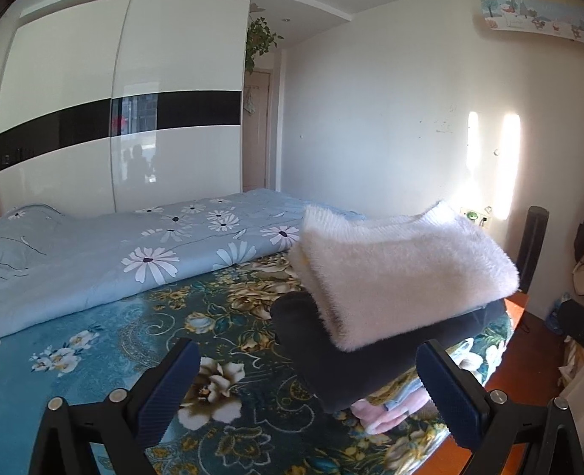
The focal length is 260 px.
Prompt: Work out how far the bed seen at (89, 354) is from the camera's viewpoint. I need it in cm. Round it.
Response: 39

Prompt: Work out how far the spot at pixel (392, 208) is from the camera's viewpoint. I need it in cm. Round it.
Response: 214

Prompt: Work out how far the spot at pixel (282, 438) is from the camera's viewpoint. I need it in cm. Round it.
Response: 29

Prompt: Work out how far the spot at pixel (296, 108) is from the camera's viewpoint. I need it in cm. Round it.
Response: 301

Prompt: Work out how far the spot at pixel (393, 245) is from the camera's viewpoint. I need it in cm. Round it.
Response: 34

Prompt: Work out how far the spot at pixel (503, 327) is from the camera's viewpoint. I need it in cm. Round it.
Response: 48

